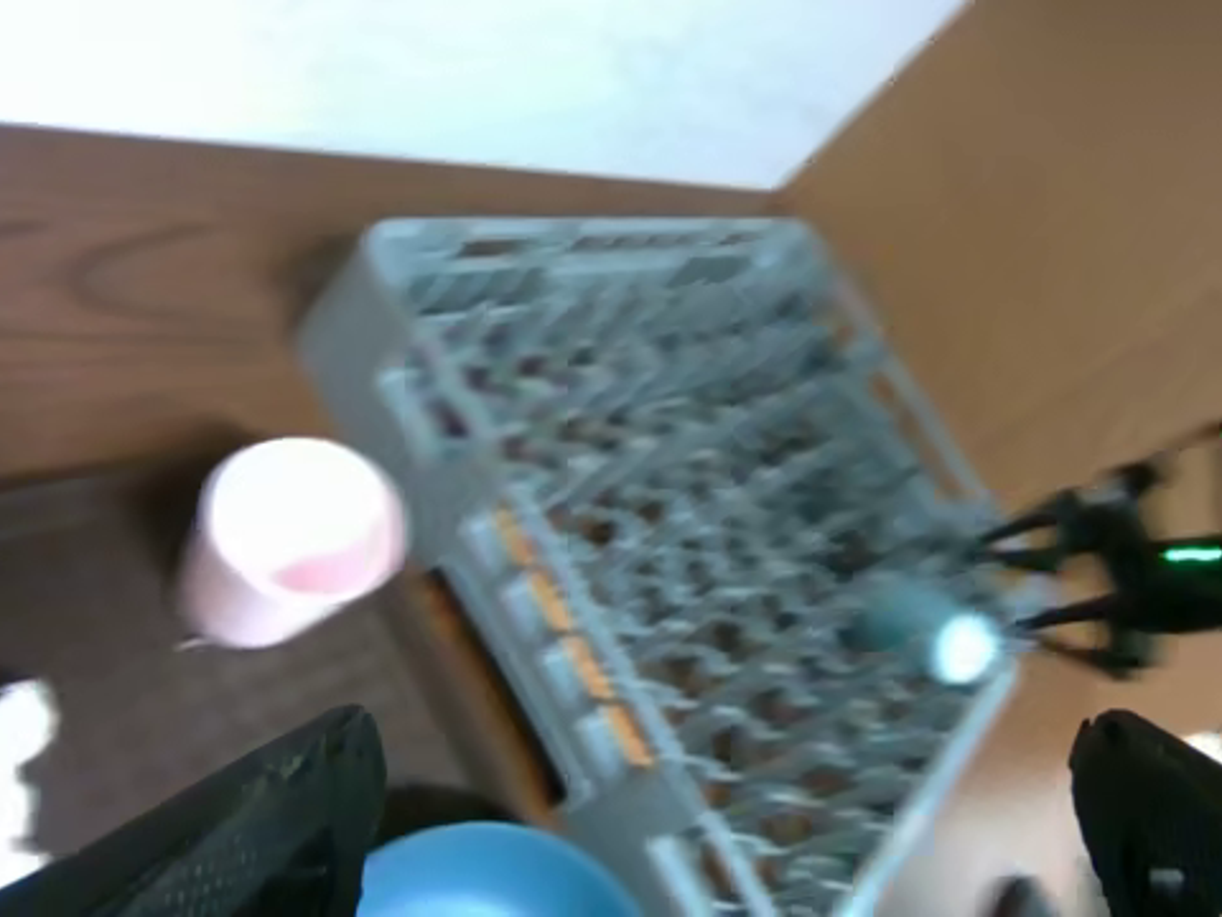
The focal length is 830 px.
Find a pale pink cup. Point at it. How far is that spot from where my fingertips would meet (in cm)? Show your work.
Where the fingertips would meet: at (728, 753), depth ~ 9.5 cm
Pale pink cup: at (299, 546), depth ~ 39.1 cm
Forward = object depth - fingertip depth = 39.1 - 9.5 = 29.6 cm
Right of the fingertips ~ -20.7 cm
Down from the fingertips ~ 0.7 cm
Straight-line distance = sqrt(forward**2 + right**2 + down**2) = sqrt(29.6**2 + (-20.7)**2 + 0.7**2) = 36.1 cm
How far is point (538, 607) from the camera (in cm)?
42.8
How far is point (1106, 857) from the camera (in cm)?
9.0
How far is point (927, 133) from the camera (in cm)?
94.2
